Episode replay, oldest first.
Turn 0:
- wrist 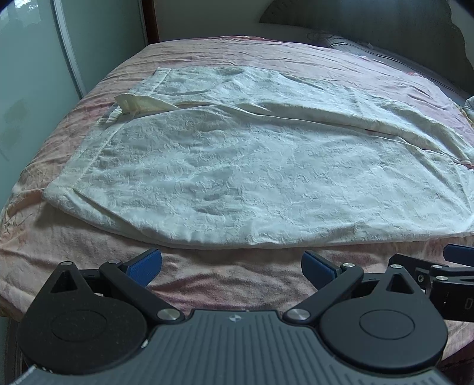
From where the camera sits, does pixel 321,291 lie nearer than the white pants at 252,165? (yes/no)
yes

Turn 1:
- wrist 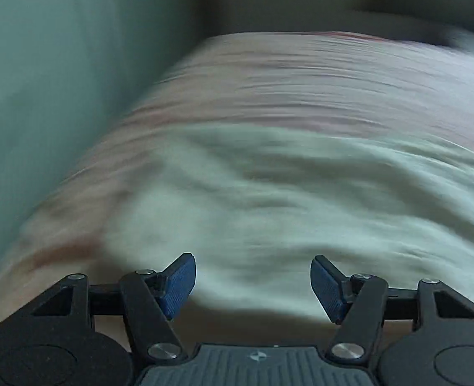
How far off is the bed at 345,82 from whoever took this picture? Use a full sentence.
The distance between the lens and the bed at 345,82 is 19.7 in.

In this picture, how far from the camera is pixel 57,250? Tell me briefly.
The camera sees pixel 57,250 at a depth of 10.1 in.

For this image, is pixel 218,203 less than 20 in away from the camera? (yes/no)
yes

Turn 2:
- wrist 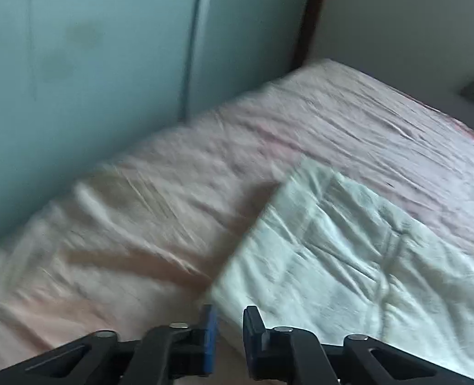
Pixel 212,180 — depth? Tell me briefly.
Pixel 212,180 sits 12.3 in from the camera.

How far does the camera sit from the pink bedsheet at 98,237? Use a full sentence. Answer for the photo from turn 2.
From the look of it, the pink bedsheet at 98,237 is 9.1 in from the camera.

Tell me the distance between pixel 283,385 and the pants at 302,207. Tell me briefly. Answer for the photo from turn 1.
Pixel 283,385 and the pants at 302,207 are 9.0 in apart.

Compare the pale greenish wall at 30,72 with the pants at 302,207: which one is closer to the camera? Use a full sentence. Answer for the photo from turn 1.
Of the pale greenish wall at 30,72 and the pants at 302,207, the lower depth value goes to the pants.

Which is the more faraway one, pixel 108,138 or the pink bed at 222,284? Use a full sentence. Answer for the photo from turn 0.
Measured from the camera, the farther of pixel 108,138 and the pink bed at 222,284 is pixel 108,138.

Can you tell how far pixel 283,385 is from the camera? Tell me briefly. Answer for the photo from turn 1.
The picture puts pixel 283,385 at a depth of 2.0 in.

